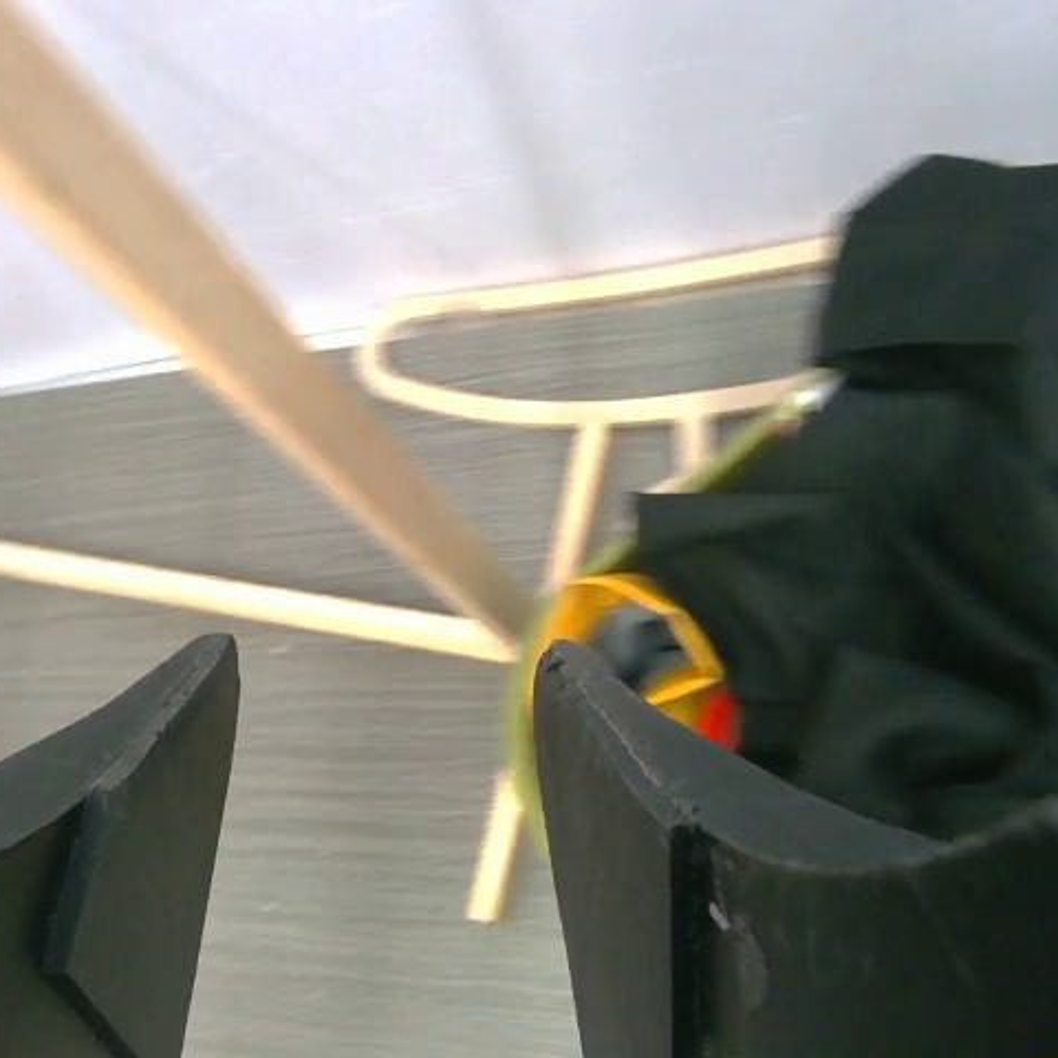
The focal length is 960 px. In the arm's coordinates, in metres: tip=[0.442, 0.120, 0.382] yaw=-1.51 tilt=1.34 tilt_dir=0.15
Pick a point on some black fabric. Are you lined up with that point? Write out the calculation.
Black fabric: at (1003, 583)
Going straight down, the gripper lands at: (658, 885)
Error right in the image: about 0.126 m
Error up in the image: about 0.056 m
Image right, in the arm's axes = (cos(yaw), sin(yaw)) = (cos(-1.51), sin(-1.51)) = (0.061, -0.998)
Image up, in the arm's axes = (-sin(yaw), cos(yaw)) = (0.998, 0.061)
Move = error right * image right + error up * image up = 0.126 * (0.061, -0.998) + 0.056 * (0.998, 0.061) = (0.064, -0.122) m
Goal = tip + move = (0.442, 0.120) + (0.064, -0.122) = (0.506, -0.002) m
Length of the move = sqrt(0.064^2 + (-0.122)^2) = 0.138 m
Lined up (within 0.02 m)? 0.138 >= 0.02, so no
